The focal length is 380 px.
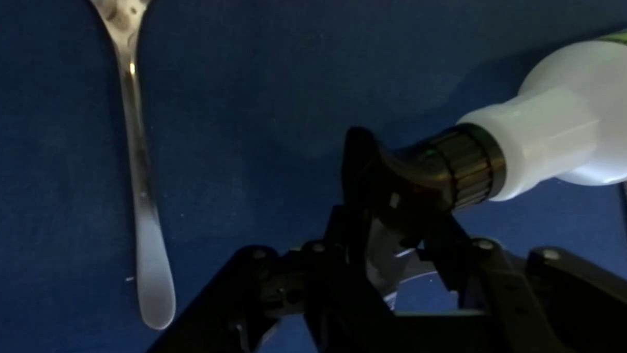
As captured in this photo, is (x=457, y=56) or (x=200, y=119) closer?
(x=200, y=119)

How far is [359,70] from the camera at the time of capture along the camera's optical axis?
0.171 meters

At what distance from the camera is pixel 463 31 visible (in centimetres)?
18.7

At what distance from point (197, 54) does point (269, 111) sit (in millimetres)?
35

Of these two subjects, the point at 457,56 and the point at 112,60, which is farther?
the point at 457,56

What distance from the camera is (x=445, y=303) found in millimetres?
230

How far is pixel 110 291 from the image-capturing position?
15.1 centimetres

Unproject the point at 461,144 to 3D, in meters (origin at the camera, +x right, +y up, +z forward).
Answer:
(0.058, 0.012, 0.147)

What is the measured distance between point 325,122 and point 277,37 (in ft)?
0.136

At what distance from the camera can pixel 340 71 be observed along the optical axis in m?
0.167

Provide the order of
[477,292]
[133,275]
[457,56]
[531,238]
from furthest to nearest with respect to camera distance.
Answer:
[531,238], [457,56], [133,275], [477,292]

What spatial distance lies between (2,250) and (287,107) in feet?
0.379

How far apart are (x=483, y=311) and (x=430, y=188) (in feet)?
0.167

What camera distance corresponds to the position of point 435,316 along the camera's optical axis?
0.095 meters

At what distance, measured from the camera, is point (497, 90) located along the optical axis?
0.668 ft

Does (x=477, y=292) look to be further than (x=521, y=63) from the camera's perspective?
No

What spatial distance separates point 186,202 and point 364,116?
3.44 inches

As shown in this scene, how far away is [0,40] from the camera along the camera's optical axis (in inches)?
4.77

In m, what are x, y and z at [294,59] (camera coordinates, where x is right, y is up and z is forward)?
(-0.008, 0.049, 0.158)

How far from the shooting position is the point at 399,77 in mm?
179

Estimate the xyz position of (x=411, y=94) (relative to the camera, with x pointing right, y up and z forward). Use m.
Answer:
(0.048, 0.040, 0.184)

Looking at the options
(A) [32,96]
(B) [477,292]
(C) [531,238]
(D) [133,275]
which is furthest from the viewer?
(C) [531,238]

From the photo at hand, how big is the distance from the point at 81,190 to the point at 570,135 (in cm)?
18.9
